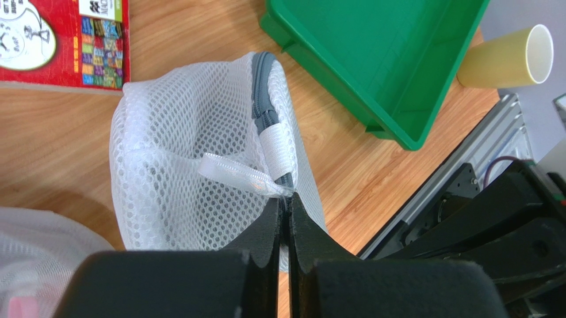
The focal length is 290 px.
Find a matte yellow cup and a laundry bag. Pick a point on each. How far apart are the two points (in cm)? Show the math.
Matte yellow cup: pixel (507, 62), depth ≈ 40.2 cm
Laundry bag: pixel (189, 206), depth ≈ 15.6 cm
Offset across the image ≈ 40.1 cm
Depth offset = 40.2 - 15.6 = 24.6 cm
Total distance = √(offset across the image² + depth offset²) = √(40.1² + 24.6²) = 47.0 cm
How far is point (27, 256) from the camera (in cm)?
15.9
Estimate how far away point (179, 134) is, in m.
0.158
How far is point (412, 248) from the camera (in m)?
0.182
